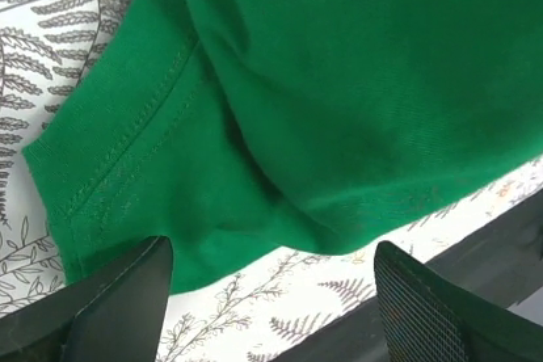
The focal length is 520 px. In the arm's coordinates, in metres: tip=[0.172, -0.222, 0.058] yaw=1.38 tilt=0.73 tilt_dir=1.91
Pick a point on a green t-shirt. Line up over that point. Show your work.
Green t-shirt: at (349, 45)
Going straight down, the gripper lands at: (241, 227)
Error right in the image ≈ -0.002 m
Error up in the image ≈ 0.065 m
Image right, in the arm's axes = (cos(yaw), sin(yaw)) = (cos(1.38), sin(1.38)) = (0.190, 0.982)
Image up, in the arm's axes = (-sin(yaw), cos(yaw)) = (-0.982, 0.190)
Move = error right × image right + error up × image up = -0.002 × (0.190, 0.982) + 0.065 × (-0.982, 0.190) = (-0.064, 0.010) m
New position = tip + move = (0.172, -0.222) + (-0.064, 0.010) = (0.108, -0.212) m
Distance to move = √((-0.064)² + 0.010²) = 0.065 m
Lined up to begin with (within 0.02 m)? 0.065 ≥ 0.02, so no
